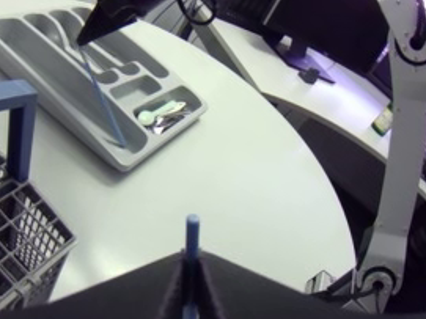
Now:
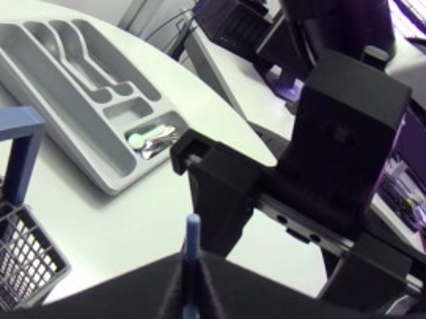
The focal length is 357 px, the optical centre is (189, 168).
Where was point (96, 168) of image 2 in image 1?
[107, 147]
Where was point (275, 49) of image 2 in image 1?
[281, 18]
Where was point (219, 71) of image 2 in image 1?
[228, 47]
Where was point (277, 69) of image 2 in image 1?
[287, 40]
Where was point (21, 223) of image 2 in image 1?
[27, 200]
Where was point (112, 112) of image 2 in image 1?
[120, 92]
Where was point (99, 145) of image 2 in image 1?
[110, 125]
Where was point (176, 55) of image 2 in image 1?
[185, 35]
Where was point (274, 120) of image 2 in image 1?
[288, 89]
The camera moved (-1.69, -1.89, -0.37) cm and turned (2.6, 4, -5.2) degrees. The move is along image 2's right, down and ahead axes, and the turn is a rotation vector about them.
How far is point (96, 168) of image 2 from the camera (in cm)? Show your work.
Match in image 1: (107, 147)
Lens distortion: small
Without the rotation = (107, 147) rotated by (-2.6, -4, 5.2) degrees = (82, 154)
Shift in x = 82 - 96 = -14 px
Pixels from centre = 82 - 189 = -107 px
Depth = (focal length * move right - pixels from centre * move ahead) / shift = (357 * (-1.69) - (-107) * (-0.37)) / (-14) = (-603.33 - 39.59) / (-14) = -642.92 / (-14) = 45.9 cm
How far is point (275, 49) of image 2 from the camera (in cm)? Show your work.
Match in image 1: (281, 18)
Lens distortion: too large to triangulate
Depth ~ 120.0 cm
